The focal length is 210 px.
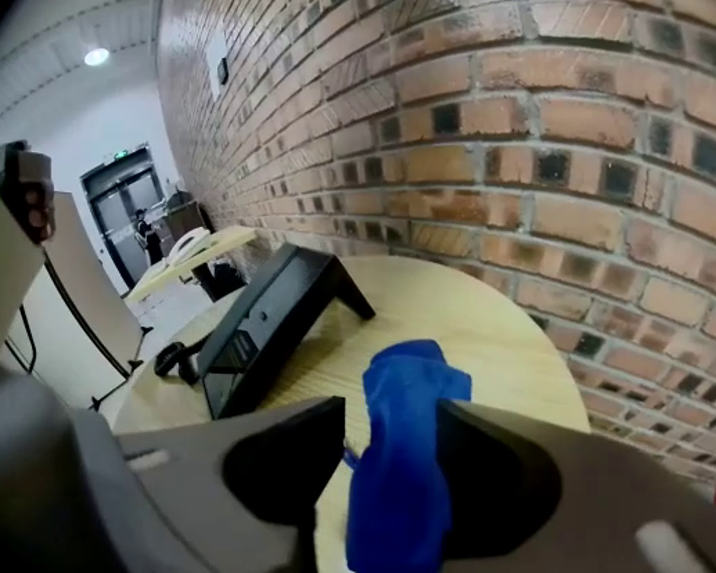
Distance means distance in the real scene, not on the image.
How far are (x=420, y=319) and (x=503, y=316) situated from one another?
0.345ft

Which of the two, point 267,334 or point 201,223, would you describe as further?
point 201,223

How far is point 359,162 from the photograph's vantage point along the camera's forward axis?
38.2 cm

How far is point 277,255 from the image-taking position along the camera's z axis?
0.260 m

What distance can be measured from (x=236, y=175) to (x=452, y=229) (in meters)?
1.078

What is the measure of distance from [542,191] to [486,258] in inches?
5.08

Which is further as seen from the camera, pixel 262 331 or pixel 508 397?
pixel 262 331

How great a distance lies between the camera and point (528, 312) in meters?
0.273

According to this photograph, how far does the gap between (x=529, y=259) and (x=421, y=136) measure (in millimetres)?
244

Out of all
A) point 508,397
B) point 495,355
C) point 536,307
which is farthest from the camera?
point 536,307

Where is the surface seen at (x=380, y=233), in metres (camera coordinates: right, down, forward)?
(0.046, -0.115, 0.440)

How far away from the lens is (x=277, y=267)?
243 millimetres

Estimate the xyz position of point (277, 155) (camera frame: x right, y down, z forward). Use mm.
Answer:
(-253, -398, 578)

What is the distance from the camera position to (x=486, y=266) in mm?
298

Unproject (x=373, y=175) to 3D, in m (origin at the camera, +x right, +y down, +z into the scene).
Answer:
(0.025, -0.213, 0.374)

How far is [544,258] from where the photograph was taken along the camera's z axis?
221 mm

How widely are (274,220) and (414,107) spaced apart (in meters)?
0.708

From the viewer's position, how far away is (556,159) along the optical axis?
0.159 meters

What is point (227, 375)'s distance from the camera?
0.179 metres

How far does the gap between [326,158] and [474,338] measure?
1.538 feet

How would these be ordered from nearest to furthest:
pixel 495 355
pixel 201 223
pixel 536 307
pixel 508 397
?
pixel 508 397 → pixel 495 355 → pixel 536 307 → pixel 201 223

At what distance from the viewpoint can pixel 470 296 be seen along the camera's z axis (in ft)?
0.863

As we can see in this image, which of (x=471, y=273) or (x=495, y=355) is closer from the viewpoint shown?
(x=495, y=355)
